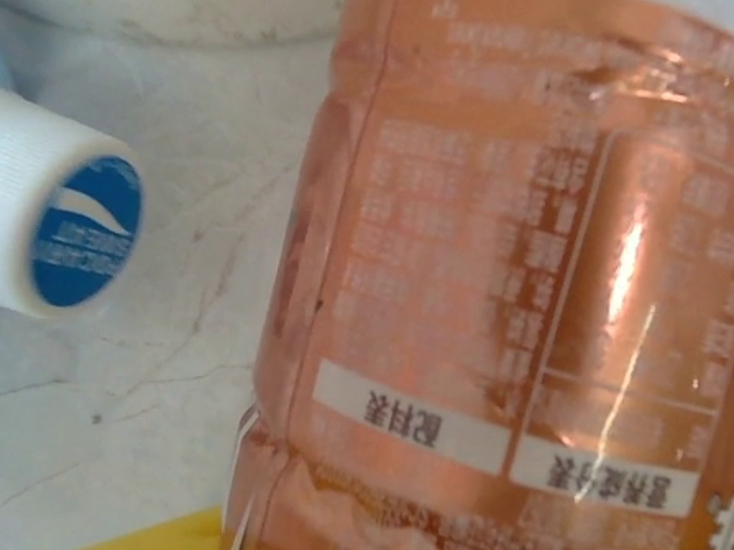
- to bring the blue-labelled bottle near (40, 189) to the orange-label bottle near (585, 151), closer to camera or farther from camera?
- Closer
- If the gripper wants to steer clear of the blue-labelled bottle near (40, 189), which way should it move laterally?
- Right
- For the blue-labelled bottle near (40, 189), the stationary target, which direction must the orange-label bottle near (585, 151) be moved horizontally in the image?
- Left
